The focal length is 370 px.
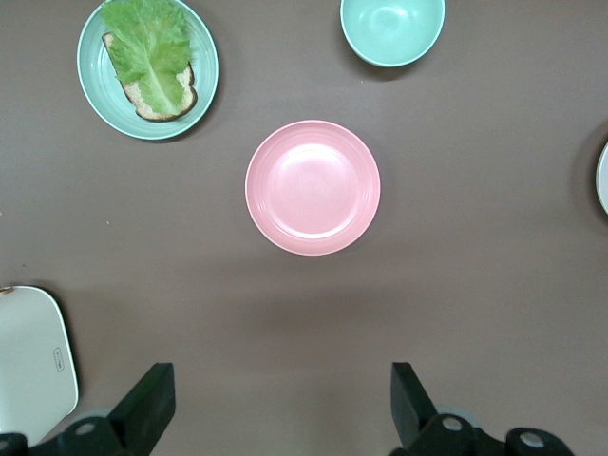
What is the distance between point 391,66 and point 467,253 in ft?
0.990

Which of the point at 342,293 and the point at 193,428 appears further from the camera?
the point at 193,428

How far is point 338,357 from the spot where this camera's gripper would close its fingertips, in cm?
46.9

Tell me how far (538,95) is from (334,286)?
16.35 inches

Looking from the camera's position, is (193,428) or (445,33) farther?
(193,428)

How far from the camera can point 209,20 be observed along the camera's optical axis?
1.733ft

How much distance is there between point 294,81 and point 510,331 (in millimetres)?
521

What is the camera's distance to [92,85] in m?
0.527

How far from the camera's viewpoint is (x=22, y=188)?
1.873ft

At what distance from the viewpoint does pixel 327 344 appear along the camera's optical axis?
0.603m

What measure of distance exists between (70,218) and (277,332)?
37.5 centimetres

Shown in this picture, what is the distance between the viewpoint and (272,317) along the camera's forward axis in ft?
1.962

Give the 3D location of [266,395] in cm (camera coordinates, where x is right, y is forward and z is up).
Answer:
(-6.9, 62.0, -27.7)

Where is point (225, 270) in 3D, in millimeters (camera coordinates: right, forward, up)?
(-130, 587, -61)

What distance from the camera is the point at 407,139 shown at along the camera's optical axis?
0.550 meters

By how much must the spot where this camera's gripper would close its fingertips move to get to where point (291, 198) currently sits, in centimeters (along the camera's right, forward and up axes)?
(-1.4, 39.8, 11.4)

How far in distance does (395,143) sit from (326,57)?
0.531ft

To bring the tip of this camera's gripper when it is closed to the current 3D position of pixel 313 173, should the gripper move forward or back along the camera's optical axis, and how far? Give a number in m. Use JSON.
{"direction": "forward", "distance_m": 0.393}

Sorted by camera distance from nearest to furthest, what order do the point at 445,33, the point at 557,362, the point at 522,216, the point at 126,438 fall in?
1. the point at 126,438
2. the point at 445,33
3. the point at 522,216
4. the point at 557,362

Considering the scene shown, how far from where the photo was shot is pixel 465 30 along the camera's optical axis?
524mm

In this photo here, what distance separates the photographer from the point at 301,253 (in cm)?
55.8

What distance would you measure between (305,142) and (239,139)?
0.099 metres

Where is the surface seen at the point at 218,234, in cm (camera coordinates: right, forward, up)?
(-13.8, 57.8, -0.3)

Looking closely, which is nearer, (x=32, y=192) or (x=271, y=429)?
(x=32, y=192)

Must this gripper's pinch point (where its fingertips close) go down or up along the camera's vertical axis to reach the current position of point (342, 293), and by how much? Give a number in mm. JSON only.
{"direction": "down", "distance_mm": 35}

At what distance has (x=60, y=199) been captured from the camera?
0.573 m

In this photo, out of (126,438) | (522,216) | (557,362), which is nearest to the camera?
(126,438)
